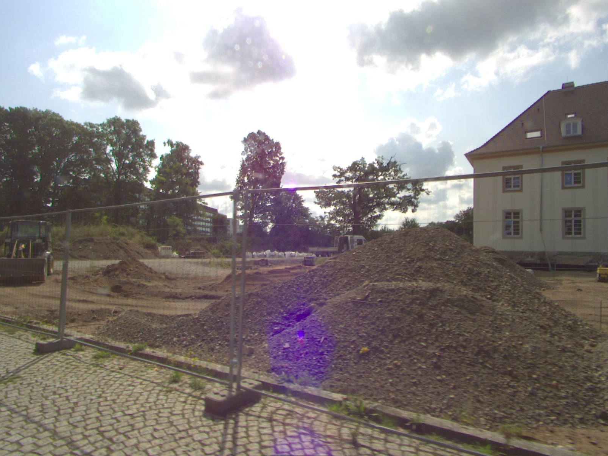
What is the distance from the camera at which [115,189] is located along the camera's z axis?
7014 cm

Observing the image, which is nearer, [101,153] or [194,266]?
[194,266]

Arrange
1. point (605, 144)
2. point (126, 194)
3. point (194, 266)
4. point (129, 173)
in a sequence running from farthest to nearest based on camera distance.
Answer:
1. point (129, 173)
2. point (126, 194)
3. point (605, 144)
4. point (194, 266)

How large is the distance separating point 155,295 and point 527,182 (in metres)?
31.9

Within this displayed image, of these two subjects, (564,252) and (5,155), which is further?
(5,155)

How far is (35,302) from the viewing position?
10.5m

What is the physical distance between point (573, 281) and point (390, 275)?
69.1 ft

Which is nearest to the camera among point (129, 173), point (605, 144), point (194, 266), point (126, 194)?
point (194, 266)

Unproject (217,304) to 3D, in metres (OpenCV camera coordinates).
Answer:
(-2.75, 2.33, 11.64)

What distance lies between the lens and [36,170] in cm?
7038

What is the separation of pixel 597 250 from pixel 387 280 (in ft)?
105

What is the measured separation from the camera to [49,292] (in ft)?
40.8

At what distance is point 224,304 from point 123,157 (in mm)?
70964

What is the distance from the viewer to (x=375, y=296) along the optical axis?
5525 mm

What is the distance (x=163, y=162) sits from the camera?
73602 mm

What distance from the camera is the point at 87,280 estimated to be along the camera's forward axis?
14.5 m

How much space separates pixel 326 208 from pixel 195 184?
26.2 metres

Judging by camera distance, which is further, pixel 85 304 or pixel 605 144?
pixel 605 144

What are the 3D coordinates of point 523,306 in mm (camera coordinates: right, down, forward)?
(3556, 1232, 6153)

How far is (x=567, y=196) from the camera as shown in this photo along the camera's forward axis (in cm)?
3126

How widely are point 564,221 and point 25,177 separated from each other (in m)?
83.4

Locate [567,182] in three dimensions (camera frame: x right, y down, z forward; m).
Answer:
(21.63, -3.54, 31.44)

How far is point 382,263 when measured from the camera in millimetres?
7001
